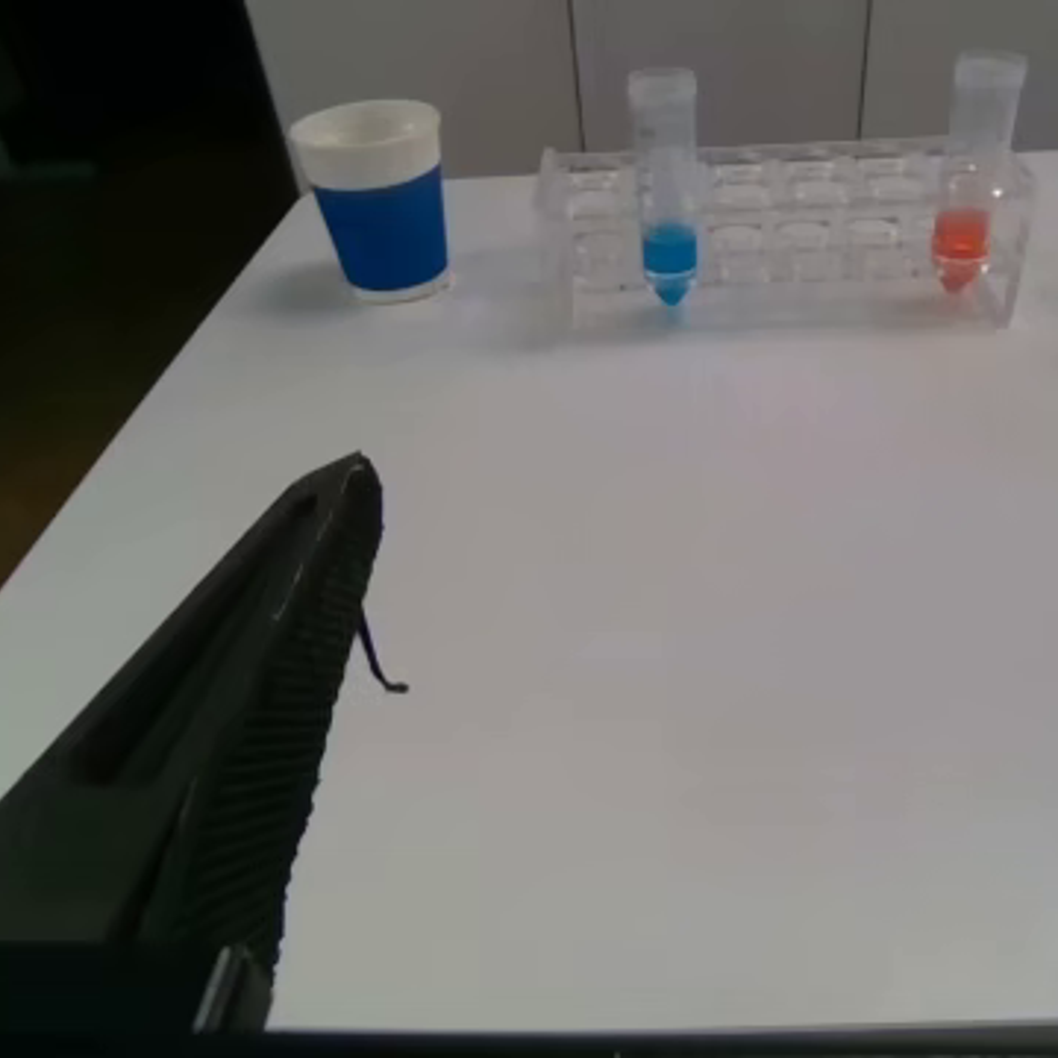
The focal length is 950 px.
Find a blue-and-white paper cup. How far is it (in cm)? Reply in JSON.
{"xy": [377, 233], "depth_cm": 50.7}
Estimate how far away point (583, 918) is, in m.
0.26
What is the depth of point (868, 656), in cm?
32.3
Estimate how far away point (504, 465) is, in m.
0.42
